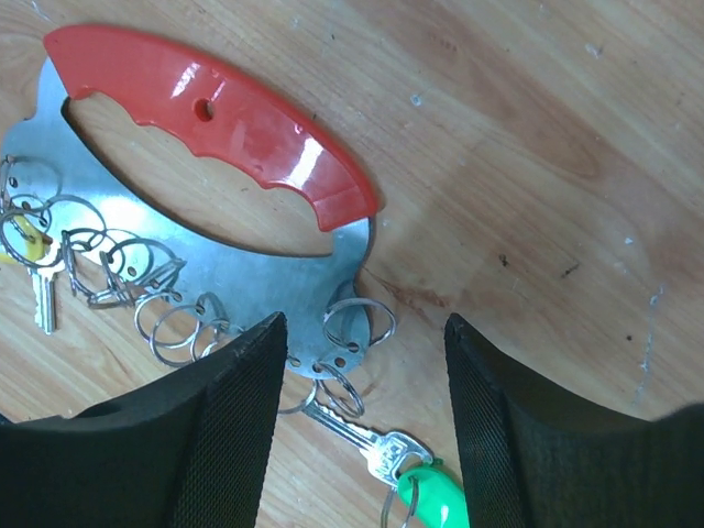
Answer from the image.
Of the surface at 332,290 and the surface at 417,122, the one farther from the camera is the surface at 332,290.
